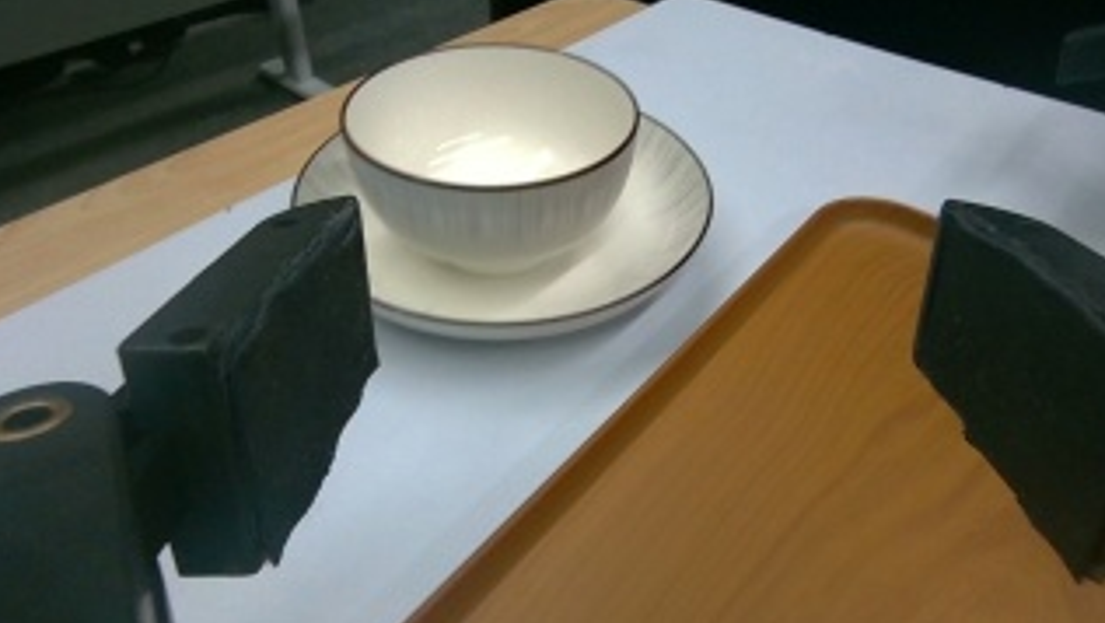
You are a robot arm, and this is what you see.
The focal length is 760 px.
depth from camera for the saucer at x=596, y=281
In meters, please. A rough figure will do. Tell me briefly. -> The saucer at x=596, y=281 sits 0.32 m from the camera.
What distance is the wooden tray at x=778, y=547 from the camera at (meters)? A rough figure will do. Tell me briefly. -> The wooden tray at x=778, y=547 is at a depth of 0.24 m.
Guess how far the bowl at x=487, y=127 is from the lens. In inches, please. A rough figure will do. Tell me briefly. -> The range from the camera to the bowl at x=487, y=127 is 14 in.
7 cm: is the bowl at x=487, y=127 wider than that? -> yes
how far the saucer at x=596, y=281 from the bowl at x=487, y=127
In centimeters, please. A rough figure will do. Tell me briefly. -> The saucer at x=596, y=281 and the bowl at x=487, y=127 are 9 cm apart.
